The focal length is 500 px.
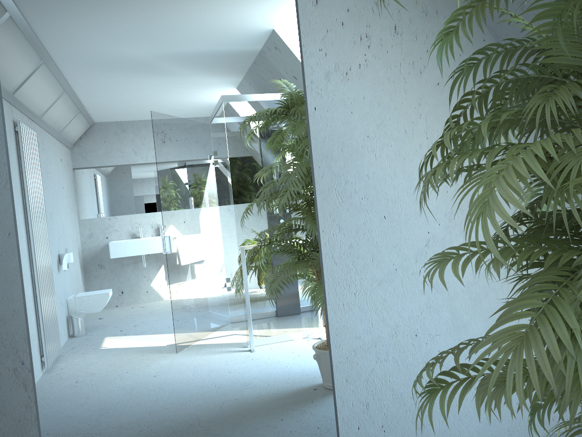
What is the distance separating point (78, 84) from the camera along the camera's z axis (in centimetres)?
180

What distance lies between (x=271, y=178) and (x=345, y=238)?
38 centimetres

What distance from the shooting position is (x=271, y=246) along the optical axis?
6.53 feet

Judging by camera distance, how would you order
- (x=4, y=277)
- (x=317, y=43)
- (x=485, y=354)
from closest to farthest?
1. (x=485, y=354)
2. (x=4, y=277)
3. (x=317, y=43)

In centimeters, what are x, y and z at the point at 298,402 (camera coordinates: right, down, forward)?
(3, 74, 202)

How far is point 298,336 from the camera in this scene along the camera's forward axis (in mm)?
2020

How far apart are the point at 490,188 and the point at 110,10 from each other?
1.55m

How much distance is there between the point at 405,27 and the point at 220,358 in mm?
1548

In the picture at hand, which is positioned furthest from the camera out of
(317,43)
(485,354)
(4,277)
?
(317,43)

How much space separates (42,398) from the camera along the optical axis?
5.84 ft

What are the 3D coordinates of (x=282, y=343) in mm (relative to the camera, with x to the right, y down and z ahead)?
(-33, 498, 2003)

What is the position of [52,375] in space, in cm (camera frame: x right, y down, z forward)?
(-85, 56, 179)

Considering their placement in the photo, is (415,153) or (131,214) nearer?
(131,214)

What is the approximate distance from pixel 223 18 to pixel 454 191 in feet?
3.91

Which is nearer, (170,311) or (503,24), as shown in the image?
(170,311)

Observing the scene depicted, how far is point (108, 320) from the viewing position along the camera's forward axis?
1.83m

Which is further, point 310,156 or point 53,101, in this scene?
point 310,156

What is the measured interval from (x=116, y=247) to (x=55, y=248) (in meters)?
0.20

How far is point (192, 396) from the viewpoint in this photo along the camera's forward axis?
1.91 metres

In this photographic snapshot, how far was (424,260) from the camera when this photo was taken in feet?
7.04

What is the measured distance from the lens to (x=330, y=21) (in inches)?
79.9

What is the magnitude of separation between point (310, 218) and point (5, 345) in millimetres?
1183

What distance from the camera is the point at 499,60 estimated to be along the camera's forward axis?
223cm
